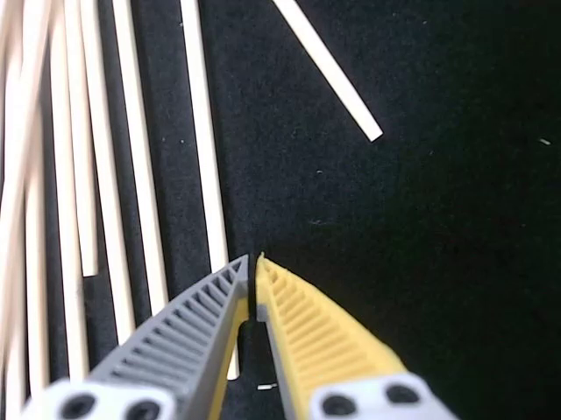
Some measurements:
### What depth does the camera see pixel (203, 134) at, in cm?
14.3 centimetres

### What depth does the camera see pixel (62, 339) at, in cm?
14.8 centimetres

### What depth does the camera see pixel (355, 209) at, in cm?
13.9 centimetres

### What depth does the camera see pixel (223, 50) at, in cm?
14.6 centimetres

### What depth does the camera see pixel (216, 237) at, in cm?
14.2 centimetres

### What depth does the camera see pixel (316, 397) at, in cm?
7.1 centimetres

